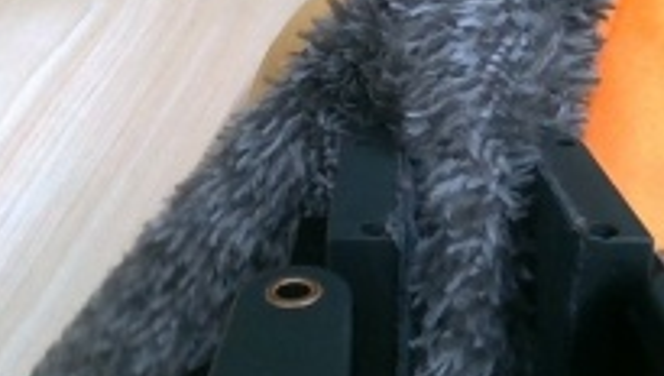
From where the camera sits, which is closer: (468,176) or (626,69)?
(468,176)

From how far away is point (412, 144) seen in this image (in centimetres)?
9.5

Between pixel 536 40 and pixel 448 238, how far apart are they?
39 mm

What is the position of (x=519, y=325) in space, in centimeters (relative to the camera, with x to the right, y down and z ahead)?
(2.4, 1.7, 8.7)

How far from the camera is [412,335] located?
0.282 feet

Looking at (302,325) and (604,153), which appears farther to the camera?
(604,153)

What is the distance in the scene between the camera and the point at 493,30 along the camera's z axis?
10.3cm

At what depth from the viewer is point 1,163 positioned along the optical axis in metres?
0.223

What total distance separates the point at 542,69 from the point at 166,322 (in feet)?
0.213

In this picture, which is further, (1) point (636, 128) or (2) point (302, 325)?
(1) point (636, 128)

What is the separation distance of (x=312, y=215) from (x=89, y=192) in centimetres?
14.2

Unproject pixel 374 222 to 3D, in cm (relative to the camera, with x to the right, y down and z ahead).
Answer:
(0.5, 0.4, 8.0)

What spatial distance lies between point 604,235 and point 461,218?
1.8 cm

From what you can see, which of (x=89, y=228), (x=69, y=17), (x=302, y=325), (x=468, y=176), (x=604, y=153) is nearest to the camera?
(x=302, y=325)

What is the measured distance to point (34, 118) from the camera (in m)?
0.233

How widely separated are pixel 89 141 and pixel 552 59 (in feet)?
0.550

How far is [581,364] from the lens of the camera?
78mm

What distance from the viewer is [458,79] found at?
0.313ft

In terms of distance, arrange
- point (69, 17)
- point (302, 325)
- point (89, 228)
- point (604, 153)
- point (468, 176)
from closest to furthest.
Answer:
point (302, 325), point (468, 176), point (604, 153), point (89, 228), point (69, 17)

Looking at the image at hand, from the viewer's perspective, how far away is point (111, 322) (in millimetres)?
97

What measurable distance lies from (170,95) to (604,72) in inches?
6.35

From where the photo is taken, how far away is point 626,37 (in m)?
0.130

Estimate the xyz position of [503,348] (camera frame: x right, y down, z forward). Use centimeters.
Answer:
(2.1, 1.9, 8.5)
